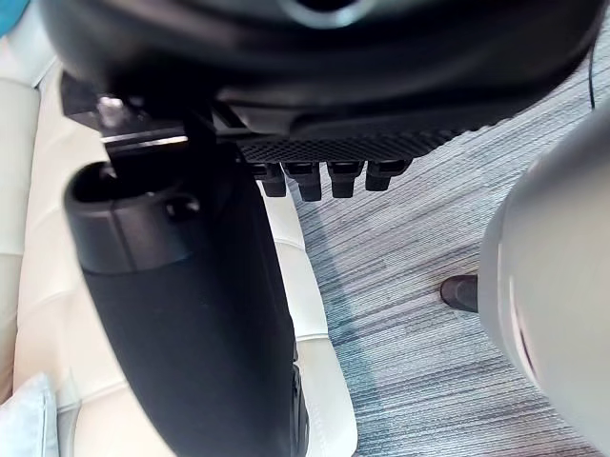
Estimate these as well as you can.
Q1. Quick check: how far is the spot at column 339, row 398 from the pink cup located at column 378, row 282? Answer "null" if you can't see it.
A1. null

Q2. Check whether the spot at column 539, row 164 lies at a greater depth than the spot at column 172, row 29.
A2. yes

